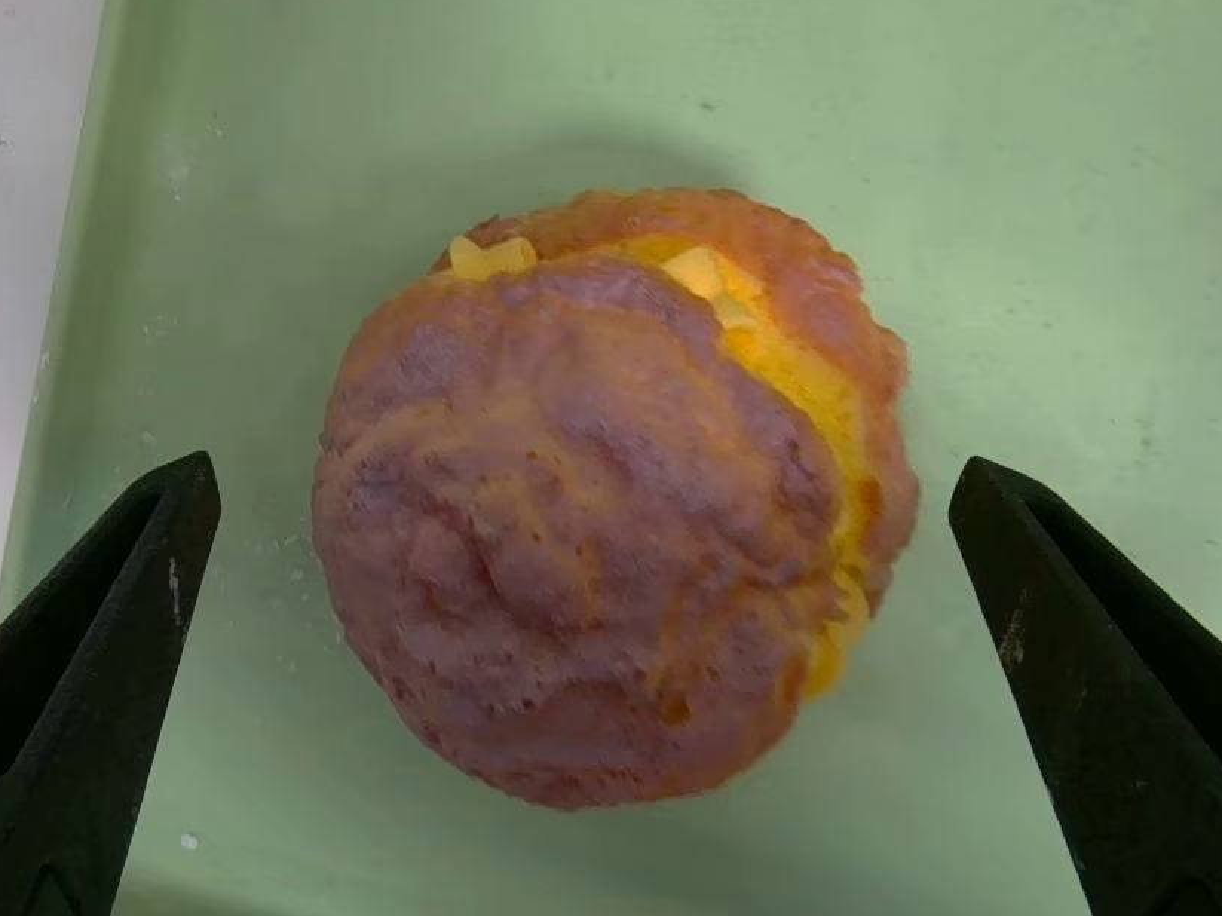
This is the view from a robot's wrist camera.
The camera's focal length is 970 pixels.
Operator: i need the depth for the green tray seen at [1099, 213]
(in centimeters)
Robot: about 14 cm
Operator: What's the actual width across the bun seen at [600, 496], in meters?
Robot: about 0.07 m
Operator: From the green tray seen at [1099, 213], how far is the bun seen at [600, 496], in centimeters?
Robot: about 10 cm
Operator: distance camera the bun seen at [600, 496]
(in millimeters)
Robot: about 92 mm
